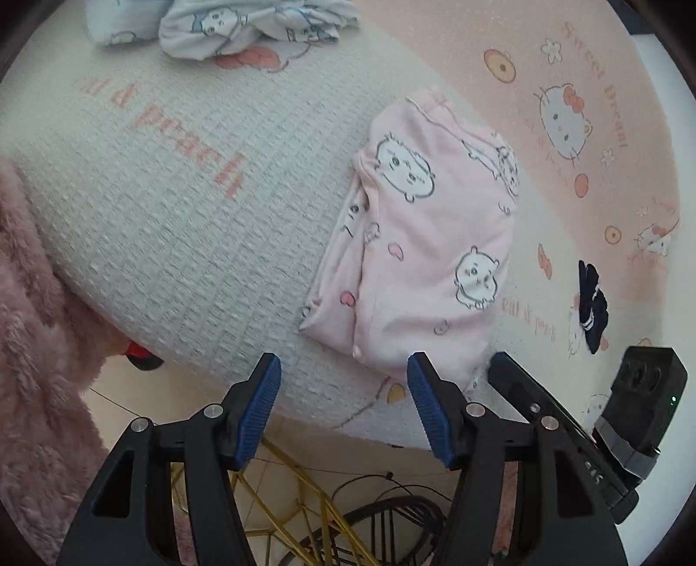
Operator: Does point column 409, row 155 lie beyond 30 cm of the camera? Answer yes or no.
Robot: No.
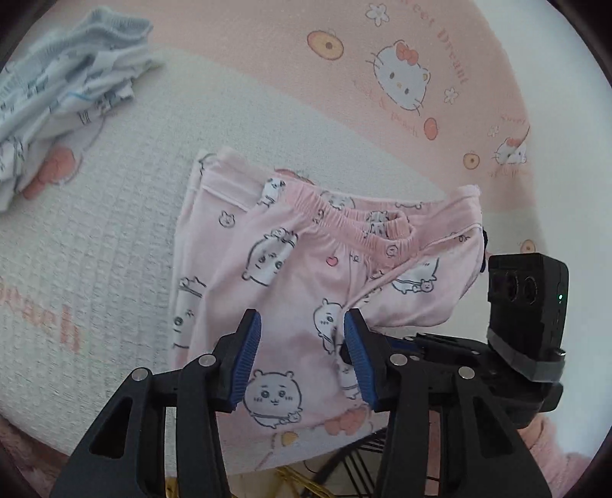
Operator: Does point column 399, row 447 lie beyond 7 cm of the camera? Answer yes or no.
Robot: No.
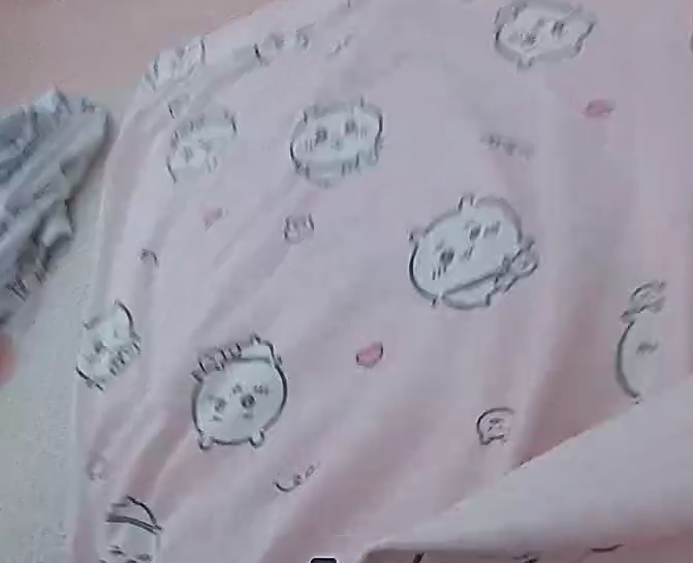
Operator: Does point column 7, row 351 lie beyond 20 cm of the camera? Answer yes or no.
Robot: Yes.
